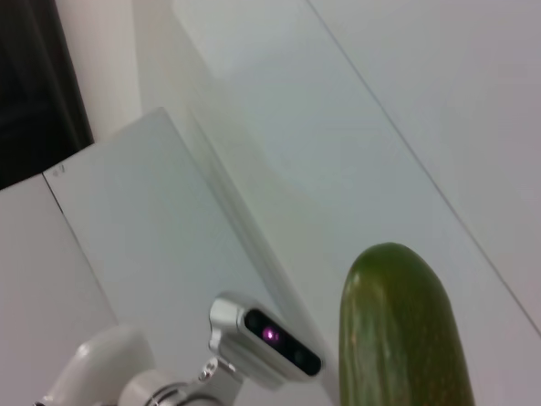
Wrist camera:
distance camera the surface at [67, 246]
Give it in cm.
Approximately 132.3 centimetres.
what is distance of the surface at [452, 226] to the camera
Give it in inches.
About 22.9 inches from the camera.
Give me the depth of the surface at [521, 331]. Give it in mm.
About 565 millimetres from the camera.
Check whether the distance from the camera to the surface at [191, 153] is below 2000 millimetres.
yes
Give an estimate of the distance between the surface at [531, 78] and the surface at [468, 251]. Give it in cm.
Around 22.3 centimetres.
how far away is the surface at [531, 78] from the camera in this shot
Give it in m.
That's 0.407 metres.
